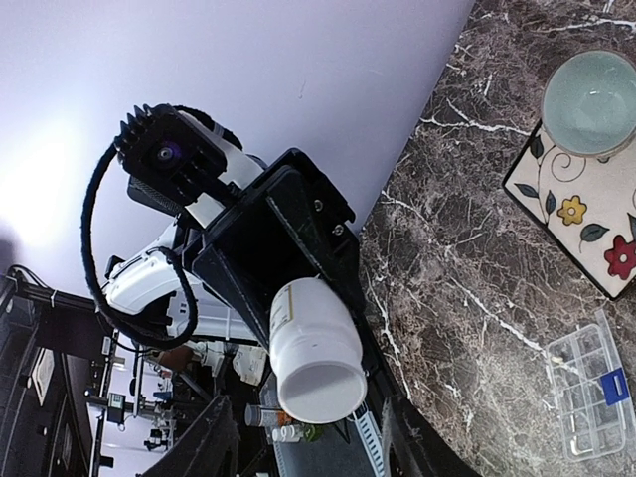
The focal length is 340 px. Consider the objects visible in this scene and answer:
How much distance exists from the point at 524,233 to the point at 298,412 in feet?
1.214

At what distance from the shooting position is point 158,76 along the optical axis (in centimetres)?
49.7

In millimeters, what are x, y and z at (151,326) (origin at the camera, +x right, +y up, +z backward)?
(-231, -128, -454)

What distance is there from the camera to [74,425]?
12.835 ft

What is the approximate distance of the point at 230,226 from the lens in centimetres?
18.4

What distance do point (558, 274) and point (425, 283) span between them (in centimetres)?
21.6

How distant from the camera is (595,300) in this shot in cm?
25.3

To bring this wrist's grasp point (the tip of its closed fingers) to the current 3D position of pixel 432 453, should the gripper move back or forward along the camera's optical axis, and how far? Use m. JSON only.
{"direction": "back", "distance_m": 0.032}

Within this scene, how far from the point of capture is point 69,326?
727 mm

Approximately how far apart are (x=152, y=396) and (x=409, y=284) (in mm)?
3563

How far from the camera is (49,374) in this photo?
142.02 inches

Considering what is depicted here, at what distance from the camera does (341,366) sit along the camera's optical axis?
9.6 cm

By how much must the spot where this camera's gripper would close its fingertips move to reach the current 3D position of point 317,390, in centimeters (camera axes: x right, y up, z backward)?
(0.2, 0.6, -0.4)

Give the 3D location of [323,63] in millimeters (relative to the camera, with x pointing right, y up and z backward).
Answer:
(26, 311, -547)

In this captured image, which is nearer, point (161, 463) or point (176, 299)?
point (161, 463)

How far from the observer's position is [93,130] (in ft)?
1.684

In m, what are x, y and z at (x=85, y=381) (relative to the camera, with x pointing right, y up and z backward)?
(-3.306, -2.104, -4.009)

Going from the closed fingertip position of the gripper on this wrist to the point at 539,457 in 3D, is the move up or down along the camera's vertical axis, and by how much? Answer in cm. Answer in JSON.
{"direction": "down", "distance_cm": 17.9}

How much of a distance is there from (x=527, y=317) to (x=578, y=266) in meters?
0.087

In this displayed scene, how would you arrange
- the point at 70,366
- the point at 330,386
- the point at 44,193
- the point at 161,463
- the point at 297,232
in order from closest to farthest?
the point at 161,463
the point at 330,386
the point at 297,232
the point at 44,193
the point at 70,366

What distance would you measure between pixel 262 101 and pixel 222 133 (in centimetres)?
42.9

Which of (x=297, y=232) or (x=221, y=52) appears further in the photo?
(x=221, y=52)

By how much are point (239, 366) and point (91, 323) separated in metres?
0.463

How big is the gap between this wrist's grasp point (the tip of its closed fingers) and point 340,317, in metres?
0.036

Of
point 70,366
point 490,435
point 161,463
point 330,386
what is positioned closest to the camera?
point 161,463

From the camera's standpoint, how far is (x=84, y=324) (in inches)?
29.56

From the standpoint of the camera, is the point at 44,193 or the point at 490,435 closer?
the point at 490,435
